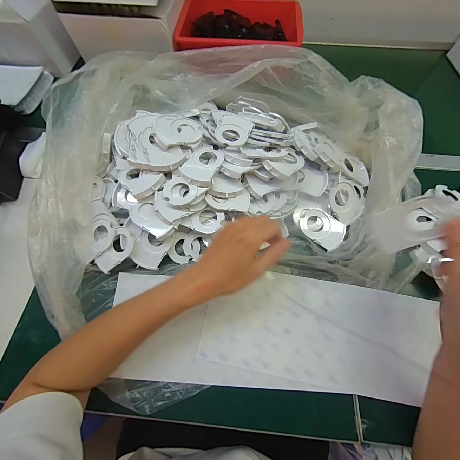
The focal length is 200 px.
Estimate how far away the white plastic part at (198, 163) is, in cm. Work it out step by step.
Opposite edges: (220, 149), (190, 182)
Actual size ≈ 7.3 cm
Apparent size = √((220 - 190)² + (182 - 149)²) = 45 px
Depth = focal length × actual size / apparent size = 200 × 7.3 / 45 = 32.4 cm
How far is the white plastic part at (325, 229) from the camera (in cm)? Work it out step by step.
Opposite edges: (300, 213), (342, 241)
Actual size ≈ 8.8 cm
Apparent size = √((342 - 300)² + (241 - 213)²) = 50 px
Depth = focal length × actual size / apparent size = 200 × 8.8 / 50 = 35.2 cm
